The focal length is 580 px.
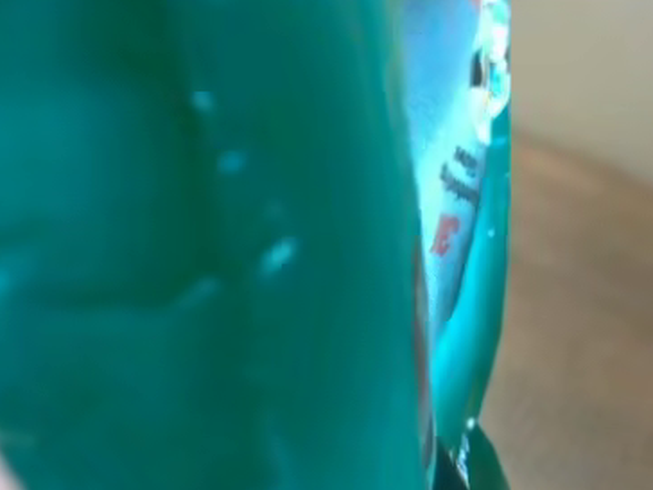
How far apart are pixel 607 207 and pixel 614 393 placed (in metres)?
0.15

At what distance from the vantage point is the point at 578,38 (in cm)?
33.5

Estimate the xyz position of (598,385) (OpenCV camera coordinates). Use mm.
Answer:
(181, 93, 370)

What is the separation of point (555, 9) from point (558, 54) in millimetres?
36

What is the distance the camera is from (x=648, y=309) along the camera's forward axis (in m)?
0.41

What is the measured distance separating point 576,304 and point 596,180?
112 millimetres

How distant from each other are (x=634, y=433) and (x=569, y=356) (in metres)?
0.07

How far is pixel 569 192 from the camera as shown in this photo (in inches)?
16.81

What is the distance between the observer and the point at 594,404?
36.3 cm

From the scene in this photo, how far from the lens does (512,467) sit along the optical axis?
0.33m

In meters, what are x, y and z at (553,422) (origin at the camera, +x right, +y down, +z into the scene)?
(0.142, 0.111, 0.350)

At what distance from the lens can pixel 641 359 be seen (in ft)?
1.27

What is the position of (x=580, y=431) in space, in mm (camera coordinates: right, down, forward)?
(161, 118, 353)

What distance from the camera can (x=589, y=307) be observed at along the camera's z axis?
15.44 inches

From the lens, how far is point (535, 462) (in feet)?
1.11

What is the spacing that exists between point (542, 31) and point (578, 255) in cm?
16.3

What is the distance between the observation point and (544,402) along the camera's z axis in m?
0.35
